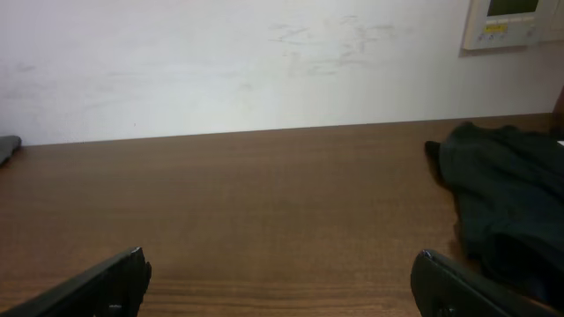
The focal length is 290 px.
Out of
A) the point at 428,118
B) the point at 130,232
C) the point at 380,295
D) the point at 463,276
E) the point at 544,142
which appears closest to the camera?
the point at 463,276

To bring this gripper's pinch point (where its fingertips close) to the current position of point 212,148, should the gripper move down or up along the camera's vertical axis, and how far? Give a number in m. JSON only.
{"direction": "up", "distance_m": 0.054}

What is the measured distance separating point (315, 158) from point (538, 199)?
30.0 cm

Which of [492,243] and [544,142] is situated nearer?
[492,243]

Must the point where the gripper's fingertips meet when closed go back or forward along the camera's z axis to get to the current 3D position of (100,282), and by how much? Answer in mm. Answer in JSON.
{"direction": "back", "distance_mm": 24}

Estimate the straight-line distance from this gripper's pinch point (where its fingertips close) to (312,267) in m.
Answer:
0.226

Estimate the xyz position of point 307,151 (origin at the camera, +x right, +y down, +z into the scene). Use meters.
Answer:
(0.051, -0.011, 0.529)

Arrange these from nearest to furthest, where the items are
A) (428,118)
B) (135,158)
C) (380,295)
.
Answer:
(380,295)
(135,158)
(428,118)

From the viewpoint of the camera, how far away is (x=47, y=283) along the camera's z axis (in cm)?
31.2

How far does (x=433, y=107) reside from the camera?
0.599 metres

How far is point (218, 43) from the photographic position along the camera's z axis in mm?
550

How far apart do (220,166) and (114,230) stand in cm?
19.2

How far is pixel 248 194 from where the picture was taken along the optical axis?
0.429 meters

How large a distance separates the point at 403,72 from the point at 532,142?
243 mm

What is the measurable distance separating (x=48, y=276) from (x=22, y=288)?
2.3cm

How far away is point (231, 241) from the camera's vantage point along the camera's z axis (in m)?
0.345

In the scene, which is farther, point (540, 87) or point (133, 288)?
point (540, 87)

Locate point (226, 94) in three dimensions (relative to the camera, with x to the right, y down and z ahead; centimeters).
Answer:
(-11.0, -13.2, 59.7)

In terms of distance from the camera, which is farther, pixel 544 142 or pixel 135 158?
pixel 135 158

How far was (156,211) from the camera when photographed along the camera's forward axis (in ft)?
1.339

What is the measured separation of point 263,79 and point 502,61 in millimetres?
470

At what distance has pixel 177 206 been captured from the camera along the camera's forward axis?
0.417 m

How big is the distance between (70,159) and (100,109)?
0.122 metres

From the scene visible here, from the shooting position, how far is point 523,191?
0.347 meters

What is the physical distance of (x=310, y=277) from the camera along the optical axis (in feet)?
0.959

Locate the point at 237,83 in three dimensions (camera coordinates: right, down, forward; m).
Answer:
(-0.086, -0.153, 0.586)

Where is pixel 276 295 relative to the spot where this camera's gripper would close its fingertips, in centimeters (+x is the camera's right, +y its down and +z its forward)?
(-0.3, 9.9, 18.2)
